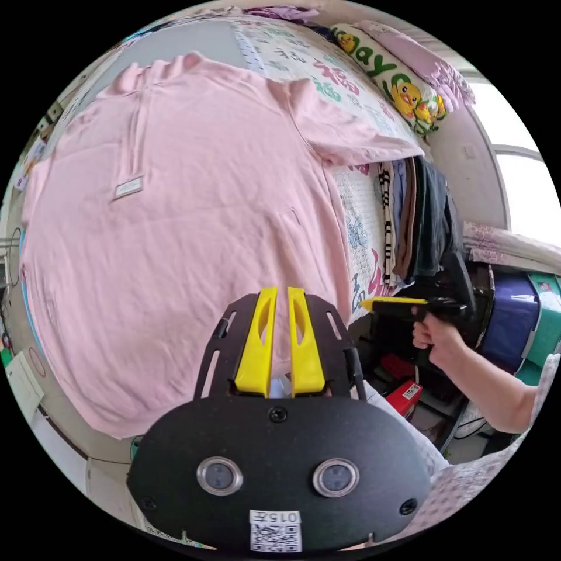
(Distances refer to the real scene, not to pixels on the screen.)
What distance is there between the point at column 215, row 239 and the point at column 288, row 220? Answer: 11.4 cm or so.
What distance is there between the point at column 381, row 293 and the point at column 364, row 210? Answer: 24.6 cm or so.
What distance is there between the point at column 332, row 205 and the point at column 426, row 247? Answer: 36.9 cm or so.
